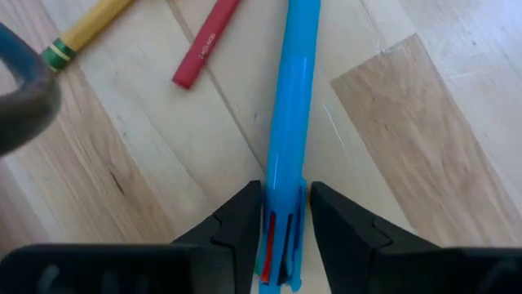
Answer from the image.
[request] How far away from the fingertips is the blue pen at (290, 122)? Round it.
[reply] 0.04 m away.
